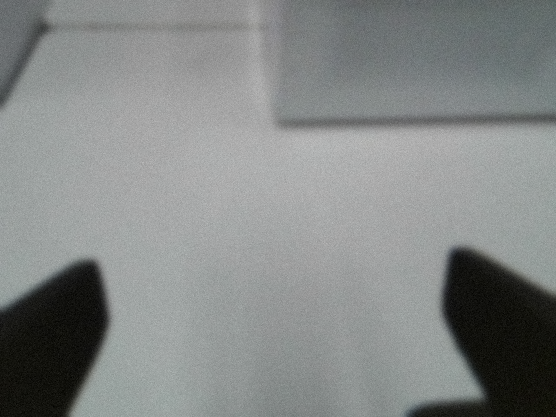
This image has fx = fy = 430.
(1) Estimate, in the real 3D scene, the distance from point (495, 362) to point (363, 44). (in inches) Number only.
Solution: 16.2
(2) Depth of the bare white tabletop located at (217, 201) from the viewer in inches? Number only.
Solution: 18.3
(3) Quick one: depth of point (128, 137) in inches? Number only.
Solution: 20.7
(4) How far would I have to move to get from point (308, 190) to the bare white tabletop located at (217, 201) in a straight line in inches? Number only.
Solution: 4.0
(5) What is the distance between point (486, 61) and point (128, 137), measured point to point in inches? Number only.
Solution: 16.9
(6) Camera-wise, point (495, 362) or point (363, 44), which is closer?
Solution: point (495, 362)
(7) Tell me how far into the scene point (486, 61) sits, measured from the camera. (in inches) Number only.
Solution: 19.4
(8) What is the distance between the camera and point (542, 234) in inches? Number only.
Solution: 17.7
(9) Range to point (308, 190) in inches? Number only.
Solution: 18.8
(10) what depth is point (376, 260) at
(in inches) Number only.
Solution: 16.6
